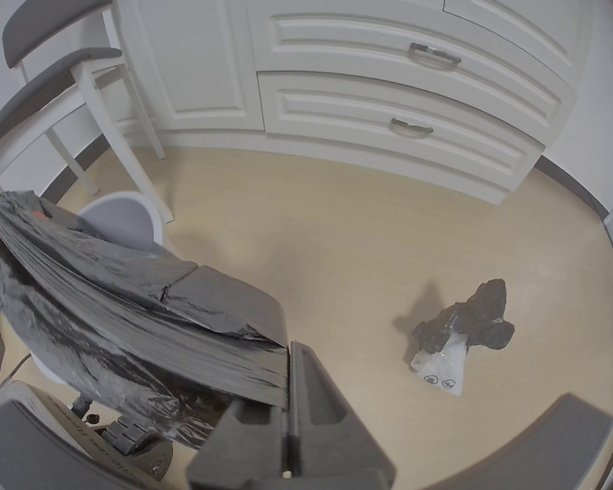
1. How far back from the lens is the surface at column 387, row 364?
The surface at column 387, row 364 sits about 31.3 centimeters away.
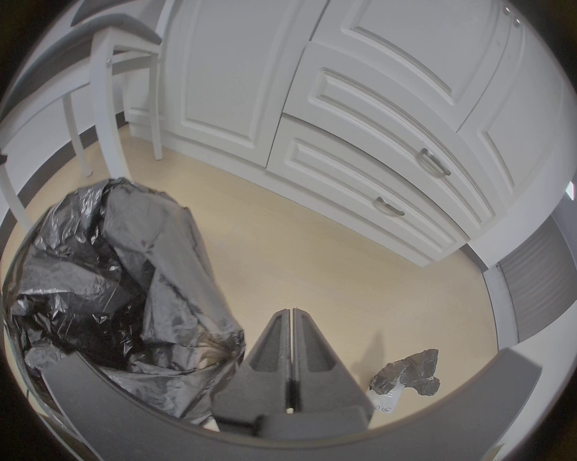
2. How far back from the lens is the surface at column 178, row 169?
The surface at column 178, row 169 sits about 46.6 centimeters away.
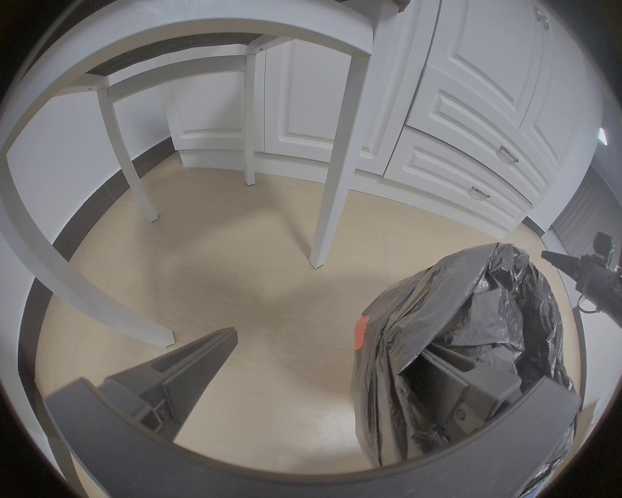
3. How far back from the lens is the surface at column 264, row 293?
The surface at column 264, row 293 sits about 31.1 centimeters away.
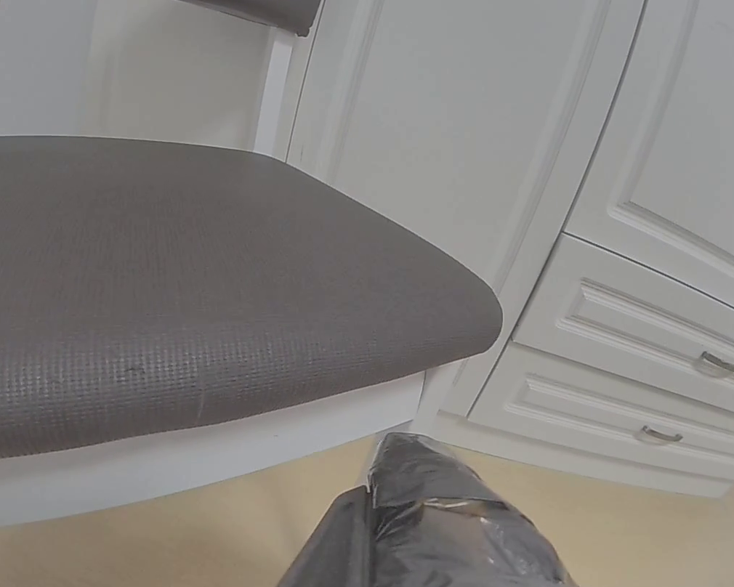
4. How far back from the lens is the surface at column 93, row 145?
The surface at column 93, row 145 sits about 25.8 centimeters away.
